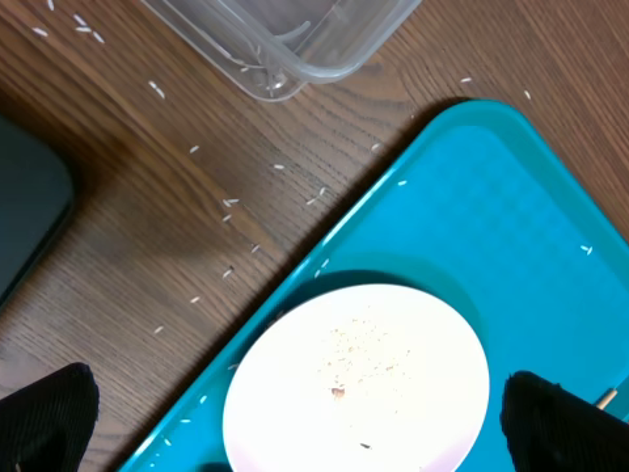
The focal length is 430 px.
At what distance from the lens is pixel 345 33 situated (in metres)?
0.249

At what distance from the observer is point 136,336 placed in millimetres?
264

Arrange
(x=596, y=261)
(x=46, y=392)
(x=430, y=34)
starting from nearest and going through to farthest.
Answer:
(x=46, y=392) → (x=430, y=34) → (x=596, y=261)

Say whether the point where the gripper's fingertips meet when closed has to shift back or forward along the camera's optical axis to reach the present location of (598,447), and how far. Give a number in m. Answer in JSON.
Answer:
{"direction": "back", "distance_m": 0.027}

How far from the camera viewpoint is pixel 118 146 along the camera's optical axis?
237mm

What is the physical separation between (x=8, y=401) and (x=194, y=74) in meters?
0.206

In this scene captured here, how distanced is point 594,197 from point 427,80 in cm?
15.8

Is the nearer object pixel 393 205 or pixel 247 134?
pixel 247 134

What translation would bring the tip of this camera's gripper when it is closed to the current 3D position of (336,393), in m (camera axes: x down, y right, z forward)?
(0.074, 0.019, 0.196)

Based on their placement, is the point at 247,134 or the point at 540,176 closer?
the point at 247,134

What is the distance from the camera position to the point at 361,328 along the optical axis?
0.930 ft

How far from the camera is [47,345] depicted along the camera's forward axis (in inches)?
9.98

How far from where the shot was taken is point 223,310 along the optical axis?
10.72 inches

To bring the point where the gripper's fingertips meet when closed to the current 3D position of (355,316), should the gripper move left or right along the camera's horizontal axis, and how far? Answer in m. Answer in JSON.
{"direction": "right", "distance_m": 0.030}

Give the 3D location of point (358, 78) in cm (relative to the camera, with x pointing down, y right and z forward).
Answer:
(-9.5, 2.6, 25.8)

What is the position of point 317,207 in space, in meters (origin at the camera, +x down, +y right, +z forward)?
(-0.018, 0.002, 0.271)

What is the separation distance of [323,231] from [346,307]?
2.01 inches

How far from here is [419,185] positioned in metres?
0.280

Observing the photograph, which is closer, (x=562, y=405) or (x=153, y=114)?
(x=562, y=405)

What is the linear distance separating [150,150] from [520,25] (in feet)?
0.799

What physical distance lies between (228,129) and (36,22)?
111 millimetres

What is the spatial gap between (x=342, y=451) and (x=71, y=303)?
209 mm

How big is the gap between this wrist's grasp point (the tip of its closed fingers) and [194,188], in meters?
0.181

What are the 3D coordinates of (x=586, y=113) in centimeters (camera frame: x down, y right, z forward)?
(-8.5, 18.8, 29.9)

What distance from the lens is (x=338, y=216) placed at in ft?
0.904

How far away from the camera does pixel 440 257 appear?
29.6cm

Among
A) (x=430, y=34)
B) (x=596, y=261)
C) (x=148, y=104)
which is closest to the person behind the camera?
(x=148, y=104)
